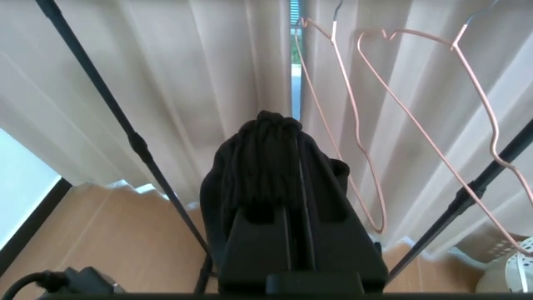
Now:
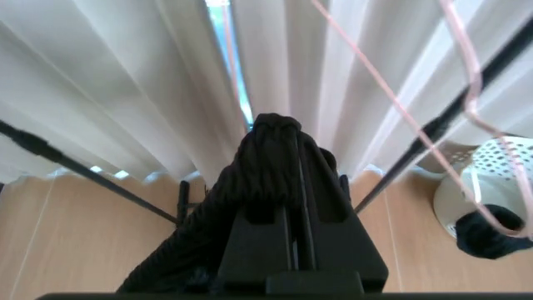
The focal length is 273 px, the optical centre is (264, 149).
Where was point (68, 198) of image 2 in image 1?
[118, 209]
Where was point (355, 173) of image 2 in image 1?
[389, 242]
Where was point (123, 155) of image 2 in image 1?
[179, 179]
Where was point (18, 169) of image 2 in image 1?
[88, 174]
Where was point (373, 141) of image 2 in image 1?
[413, 208]
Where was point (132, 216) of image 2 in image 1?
[169, 238]
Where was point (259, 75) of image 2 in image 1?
[319, 127]
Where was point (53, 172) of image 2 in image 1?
[113, 183]
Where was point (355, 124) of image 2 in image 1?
[397, 189]
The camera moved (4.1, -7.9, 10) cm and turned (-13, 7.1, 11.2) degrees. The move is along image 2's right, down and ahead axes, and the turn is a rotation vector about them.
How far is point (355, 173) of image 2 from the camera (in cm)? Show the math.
Same point in image 1: (389, 242)
Lens distortion: small
Without the rotation = (389, 242) rotated by (13, -7.1, -11.2) degrees = (355, 154)
Disparity in y = 154 - 173 = -19 px
Pixels from centre = 154 - 149 = 5 px
Depth = (focal length × move down - pixels from centre × move ahead) / disparity = (273 × (-7.9) - 5 × 10) / (-19) = (-2156.7 - 50) / (-19) = -2206.7 / (-19) = 116.1 cm
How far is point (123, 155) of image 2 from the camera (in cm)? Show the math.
Same point in image 1: (179, 179)
Lens distortion: small
Without the rotation = (179, 179) rotated by (13, -7.1, -11.2) degrees = (143, 137)
Disparity in x = 143 - 123 = 20 px
Pixels from centre = 143 - 264 = -121 px
Depth = (focal length × move right - pixels from centre × move ahead) / disparity = (273 × 4.1 - (-121) × 10) / 20 = (1119.3 - (-1210)) / 20 = 2329.3 / 20 = 116.5 cm
